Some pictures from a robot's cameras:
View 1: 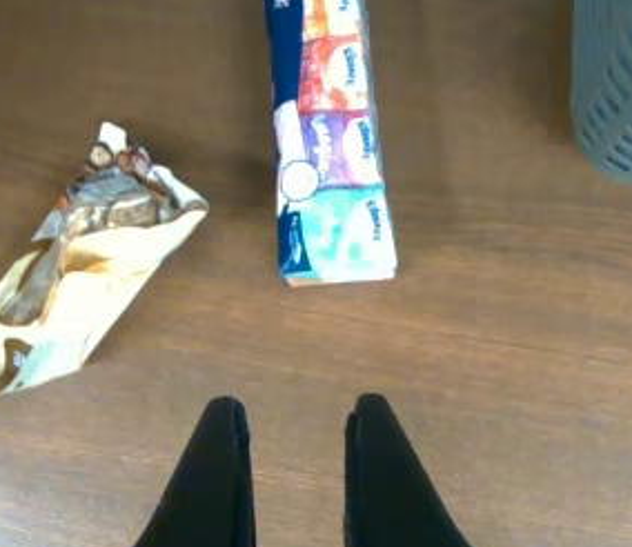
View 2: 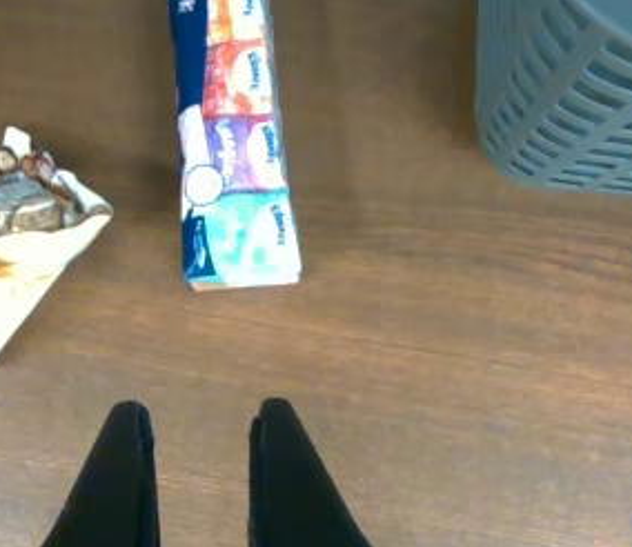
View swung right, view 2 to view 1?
No.
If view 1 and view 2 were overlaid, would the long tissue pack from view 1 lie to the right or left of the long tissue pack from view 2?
Right.
